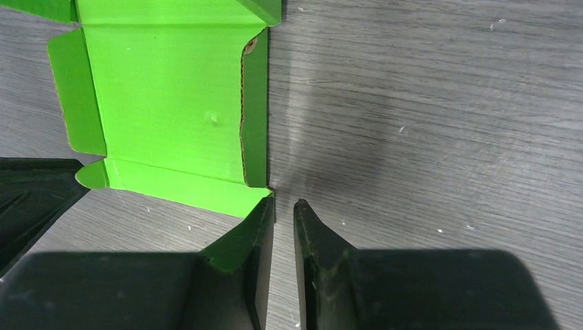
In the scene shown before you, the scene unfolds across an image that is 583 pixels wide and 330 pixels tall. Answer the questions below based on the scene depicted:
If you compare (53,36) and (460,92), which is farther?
(53,36)

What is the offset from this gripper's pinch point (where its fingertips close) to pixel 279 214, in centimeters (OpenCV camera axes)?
(-0.2, 0.8, 1.6)

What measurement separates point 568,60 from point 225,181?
0.148 metres

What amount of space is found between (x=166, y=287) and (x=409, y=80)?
116 millimetres

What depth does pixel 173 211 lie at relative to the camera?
0.645 ft

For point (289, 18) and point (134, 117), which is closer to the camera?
point (289, 18)

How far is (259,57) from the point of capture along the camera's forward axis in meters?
0.130

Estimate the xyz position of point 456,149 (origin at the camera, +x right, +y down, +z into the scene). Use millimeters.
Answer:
(69, -8, 121)

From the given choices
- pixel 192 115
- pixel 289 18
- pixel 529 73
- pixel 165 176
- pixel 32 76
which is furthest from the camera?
pixel 32 76

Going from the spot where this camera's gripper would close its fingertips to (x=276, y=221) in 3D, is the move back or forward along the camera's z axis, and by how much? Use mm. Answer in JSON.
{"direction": "forward", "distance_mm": 19}

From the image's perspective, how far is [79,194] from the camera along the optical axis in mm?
189

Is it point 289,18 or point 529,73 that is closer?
point 529,73

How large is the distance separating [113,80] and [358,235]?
159mm

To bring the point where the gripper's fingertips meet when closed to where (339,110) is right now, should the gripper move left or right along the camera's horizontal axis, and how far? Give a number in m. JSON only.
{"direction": "right", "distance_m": 0.026}

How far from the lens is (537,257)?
0.124 metres

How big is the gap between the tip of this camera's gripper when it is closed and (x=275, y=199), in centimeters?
1.4

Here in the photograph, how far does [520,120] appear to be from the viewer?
0.359 feet

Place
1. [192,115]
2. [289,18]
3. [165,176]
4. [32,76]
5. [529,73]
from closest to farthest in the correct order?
[529,73] < [289,18] < [192,115] < [165,176] < [32,76]

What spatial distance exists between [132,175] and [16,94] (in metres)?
0.116

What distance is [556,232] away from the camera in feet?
0.388

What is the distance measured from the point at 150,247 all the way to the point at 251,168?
12.5cm

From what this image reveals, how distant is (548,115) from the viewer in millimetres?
106

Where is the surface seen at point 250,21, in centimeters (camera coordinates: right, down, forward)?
(-1.6, -6.4, 12.9)

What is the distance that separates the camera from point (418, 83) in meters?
0.117

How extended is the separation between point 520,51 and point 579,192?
58 millimetres

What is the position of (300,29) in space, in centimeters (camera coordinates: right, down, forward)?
(0.5, -6.0, 12.6)

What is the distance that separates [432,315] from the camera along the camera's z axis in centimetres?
3.0
